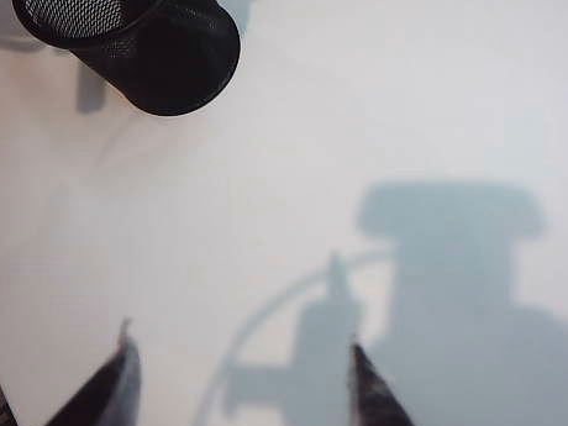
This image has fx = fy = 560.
Operator: I need to know whether the pen container at (167, 47) is less than 10 cm from the hand's fingertips.
Robot: No
